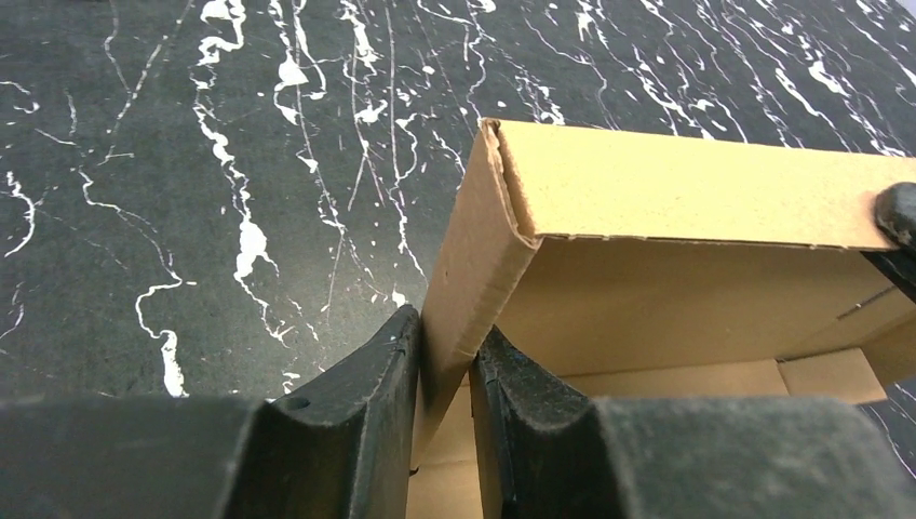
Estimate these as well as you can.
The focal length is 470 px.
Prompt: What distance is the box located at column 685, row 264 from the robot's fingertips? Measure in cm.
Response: 7.4 cm.

